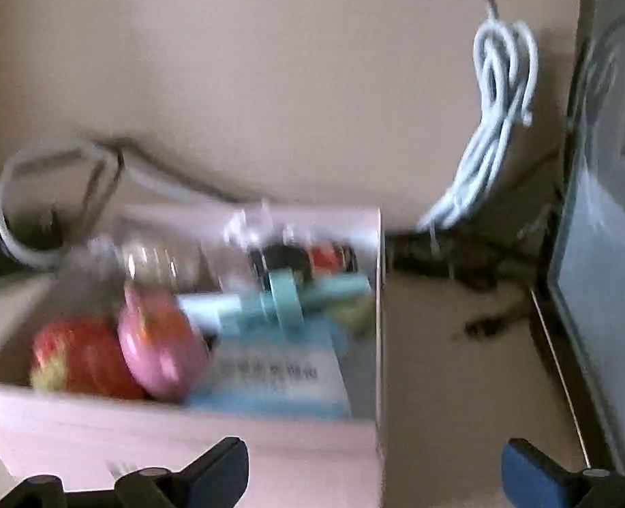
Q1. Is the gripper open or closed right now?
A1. The gripper is open, with its two fingers spread apart.

Q2. How far does pixel (x=581, y=422) lie from the point of view of this shot?
A2. 21.8 cm, roughly.

Q3. distance camera pixel (x=452, y=132)
A3. Around 37.7 cm.

Q4. The light blue packet @ (x=277, y=384) or the beige tabletop @ (x=263, y=70), farther from camera?
A4. The beige tabletop.

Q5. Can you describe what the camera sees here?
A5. An open pale pink box holds a mix of small items, including rounded red and pink objects, a teal item and a flat blue and white one. Cables lie on the beige surface around it, and a dark-framed panel stands at the right. The picture is rather blurry.

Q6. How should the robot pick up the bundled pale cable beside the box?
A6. Grip the bundle around its middle and lift slowly, in case it is still attached to something or snags on the dark cables nearby.

